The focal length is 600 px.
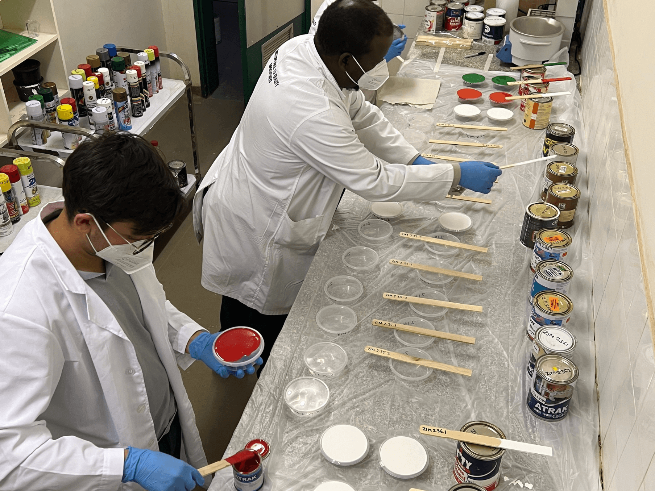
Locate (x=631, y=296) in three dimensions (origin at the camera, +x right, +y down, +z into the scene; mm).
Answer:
(765, 128, 1510)

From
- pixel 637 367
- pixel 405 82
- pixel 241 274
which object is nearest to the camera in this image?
pixel 637 367

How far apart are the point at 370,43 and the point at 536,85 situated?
60.8 inches

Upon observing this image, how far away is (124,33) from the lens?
480 centimetres

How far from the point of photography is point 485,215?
8.07 feet

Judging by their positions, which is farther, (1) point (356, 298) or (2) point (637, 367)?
(1) point (356, 298)

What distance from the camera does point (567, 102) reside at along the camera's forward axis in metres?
3.25

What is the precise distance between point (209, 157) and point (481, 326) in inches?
130

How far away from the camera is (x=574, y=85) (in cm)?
328

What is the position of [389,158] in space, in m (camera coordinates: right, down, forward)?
(0.27, -0.38, 2.65)

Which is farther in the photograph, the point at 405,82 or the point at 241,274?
the point at 405,82

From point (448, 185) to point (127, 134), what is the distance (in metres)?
1.30

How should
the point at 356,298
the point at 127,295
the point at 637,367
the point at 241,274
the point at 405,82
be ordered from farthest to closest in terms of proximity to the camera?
1. the point at 405,82
2. the point at 241,274
3. the point at 356,298
4. the point at 127,295
5. the point at 637,367

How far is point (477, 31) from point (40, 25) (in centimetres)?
267

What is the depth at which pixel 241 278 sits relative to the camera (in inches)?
100

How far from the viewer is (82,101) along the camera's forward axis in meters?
3.44

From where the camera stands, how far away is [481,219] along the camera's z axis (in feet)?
8.01

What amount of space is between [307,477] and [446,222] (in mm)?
1220

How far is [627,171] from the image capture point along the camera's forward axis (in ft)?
5.78

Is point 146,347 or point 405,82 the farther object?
point 405,82

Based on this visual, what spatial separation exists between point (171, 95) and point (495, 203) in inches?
90.6

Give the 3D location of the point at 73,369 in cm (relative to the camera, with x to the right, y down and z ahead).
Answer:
(-64, 31, 150)

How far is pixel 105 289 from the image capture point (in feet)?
5.23
